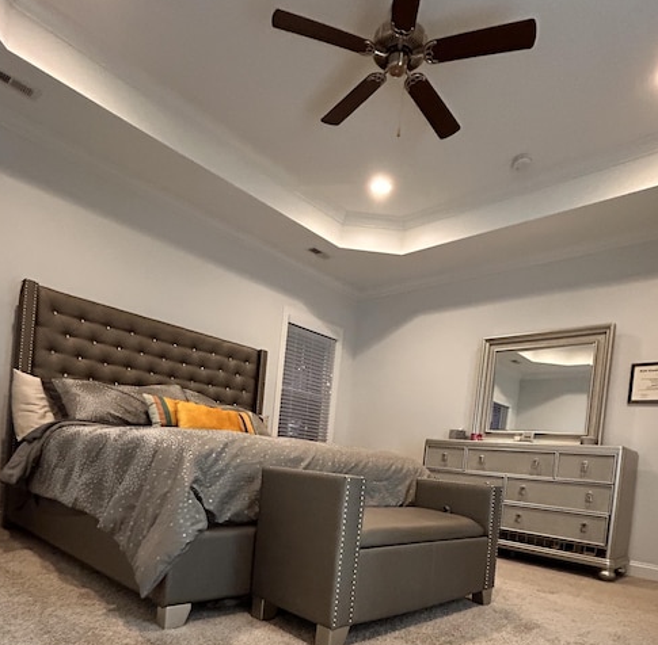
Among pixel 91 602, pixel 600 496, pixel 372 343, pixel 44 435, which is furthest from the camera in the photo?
pixel 372 343

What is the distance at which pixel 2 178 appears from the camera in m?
3.39

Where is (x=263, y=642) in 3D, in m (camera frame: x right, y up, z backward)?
(-0.23, -1.12, -1.91)

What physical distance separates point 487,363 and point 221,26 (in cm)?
361

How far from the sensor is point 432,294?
5.75 meters

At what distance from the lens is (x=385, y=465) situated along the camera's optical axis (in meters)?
2.90

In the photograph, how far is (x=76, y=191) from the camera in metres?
3.78

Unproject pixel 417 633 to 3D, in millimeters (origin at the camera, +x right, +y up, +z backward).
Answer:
(347, -1232, -2194)

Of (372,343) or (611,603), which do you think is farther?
(372,343)

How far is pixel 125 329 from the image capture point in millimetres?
3919

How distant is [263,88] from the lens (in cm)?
332

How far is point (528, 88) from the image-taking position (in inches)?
125

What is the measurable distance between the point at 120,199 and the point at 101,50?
1204 millimetres

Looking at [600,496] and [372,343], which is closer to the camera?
[600,496]

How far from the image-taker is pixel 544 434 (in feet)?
14.9

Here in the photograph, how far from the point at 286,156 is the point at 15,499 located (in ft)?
9.62

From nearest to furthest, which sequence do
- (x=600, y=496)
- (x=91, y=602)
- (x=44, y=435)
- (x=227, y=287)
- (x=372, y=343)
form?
1. (x=91, y=602)
2. (x=44, y=435)
3. (x=600, y=496)
4. (x=227, y=287)
5. (x=372, y=343)

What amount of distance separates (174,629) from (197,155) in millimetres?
2947

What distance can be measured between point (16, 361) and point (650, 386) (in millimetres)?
4439

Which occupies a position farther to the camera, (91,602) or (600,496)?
(600,496)

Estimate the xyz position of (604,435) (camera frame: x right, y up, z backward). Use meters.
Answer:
(2.13, -0.88, -4.30)

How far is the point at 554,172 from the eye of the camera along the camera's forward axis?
13.3 feet

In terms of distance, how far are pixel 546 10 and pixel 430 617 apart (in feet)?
9.44
